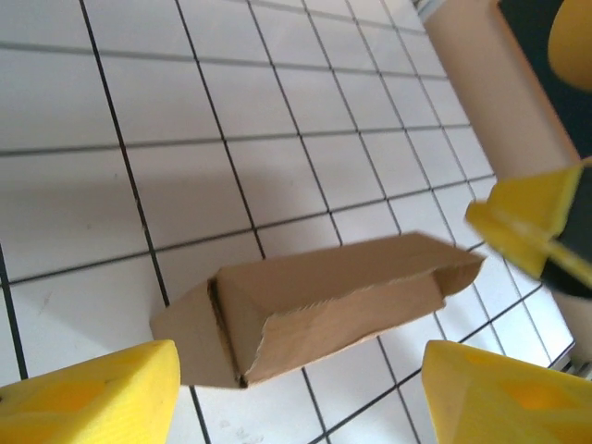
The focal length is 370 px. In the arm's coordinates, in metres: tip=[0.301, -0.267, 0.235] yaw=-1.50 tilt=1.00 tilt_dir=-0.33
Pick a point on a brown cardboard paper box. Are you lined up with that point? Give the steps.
Brown cardboard paper box: at (265, 318)
Where the gripper would land if lowered straight down: (139, 378)
Error right in the picture ≈ 0.009 m
Error up in the picture ≈ 0.016 m
Picture right, in the arm's axes = (cos(yaw), sin(yaw)) = (cos(-1.50), sin(-1.50)) = (0.071, -0.997)
Picture up, in the arm's axes = (-sin(yaw), cos(yaw)) = (0.997, 0.071)
Move = error right · picture right + error up · picture up = 0.009 · (0.071, -0.997) + 0.016 · (0.997, 0.071) = (0.017, -0.008) m
Goal = tip + move = (0.301, -0.267) + (0.017, -0.008) = (0.318, -0.275) m
Length of the move = √(0.017² + (-0.008)²) = 0.019 m
Lined up (within 0.02 m)? 0.019 < 0.02, so yes
